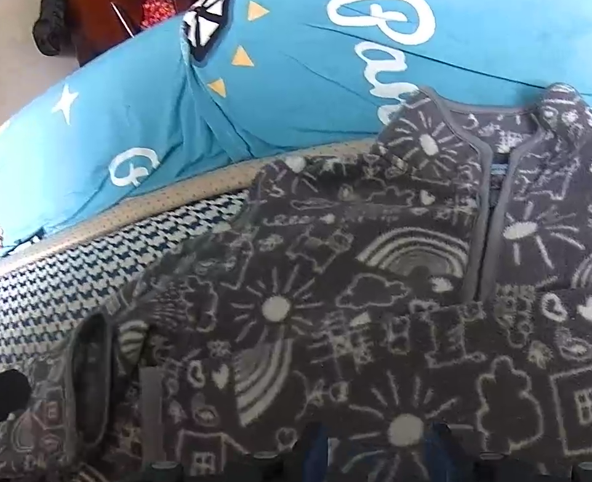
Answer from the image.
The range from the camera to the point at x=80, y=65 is 1615 mm.
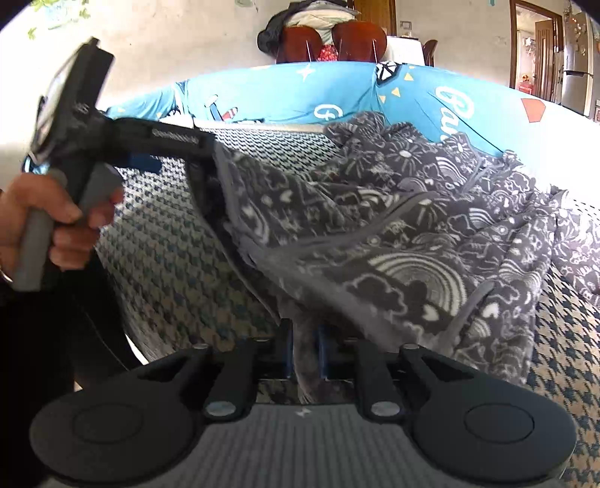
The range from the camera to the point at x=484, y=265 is 211 mm.
